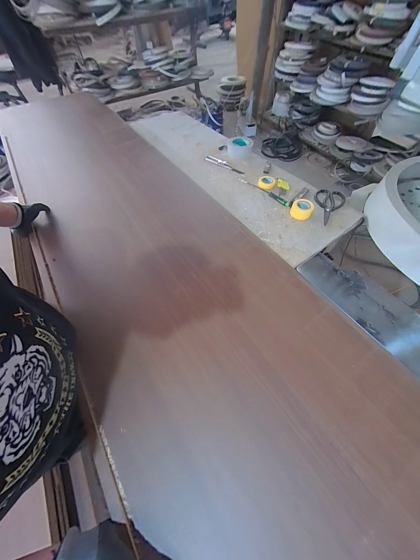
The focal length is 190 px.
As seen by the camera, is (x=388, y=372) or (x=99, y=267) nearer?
(x=388, y=372)

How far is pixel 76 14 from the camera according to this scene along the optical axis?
1.185 metres

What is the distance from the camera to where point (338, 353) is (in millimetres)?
408

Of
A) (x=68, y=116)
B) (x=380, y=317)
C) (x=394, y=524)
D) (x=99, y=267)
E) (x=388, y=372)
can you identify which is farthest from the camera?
(x=68, y=116)

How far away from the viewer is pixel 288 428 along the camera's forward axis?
35.3 cm

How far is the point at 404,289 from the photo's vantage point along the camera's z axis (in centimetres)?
144.0

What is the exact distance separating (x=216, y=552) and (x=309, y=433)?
0.219 metres

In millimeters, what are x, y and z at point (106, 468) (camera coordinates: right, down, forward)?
(-177, 320, 331)

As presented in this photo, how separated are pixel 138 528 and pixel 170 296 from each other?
39.5 centimetres

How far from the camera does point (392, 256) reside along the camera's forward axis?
1.848 ft

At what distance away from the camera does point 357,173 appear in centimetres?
210.3

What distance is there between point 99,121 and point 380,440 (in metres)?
1.463

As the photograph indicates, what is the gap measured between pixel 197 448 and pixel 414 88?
2.588ft

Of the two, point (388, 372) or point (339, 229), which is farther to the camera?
point (339, 229)

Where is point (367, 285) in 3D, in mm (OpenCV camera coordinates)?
(394, 13, 486)

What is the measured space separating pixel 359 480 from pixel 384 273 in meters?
1.690

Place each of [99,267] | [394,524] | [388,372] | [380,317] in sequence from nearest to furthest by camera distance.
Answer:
[394,524] → [388,372] → [380,317] → [99,267]

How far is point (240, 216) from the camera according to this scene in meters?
0.673

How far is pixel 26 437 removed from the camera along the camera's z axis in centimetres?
22.9

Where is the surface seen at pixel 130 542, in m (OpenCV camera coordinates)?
(-0.114, 0.376, 0.279)

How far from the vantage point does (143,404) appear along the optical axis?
1.236ft

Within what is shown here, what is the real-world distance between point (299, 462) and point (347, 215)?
0.681 meters

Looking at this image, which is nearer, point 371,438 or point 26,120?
point 371,438
